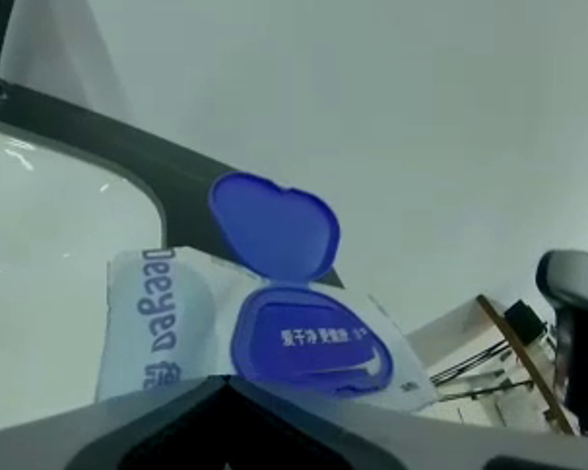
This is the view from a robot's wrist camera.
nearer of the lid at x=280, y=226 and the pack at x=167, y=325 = The pack
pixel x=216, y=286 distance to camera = 0.140 meters
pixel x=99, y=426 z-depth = 0.059 meters
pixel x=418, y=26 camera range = 0.327 meters
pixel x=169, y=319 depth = 0.111 meters
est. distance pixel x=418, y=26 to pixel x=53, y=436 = 0.474 meters
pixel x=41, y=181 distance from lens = 0.186 meters
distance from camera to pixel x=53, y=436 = 0.049 meters
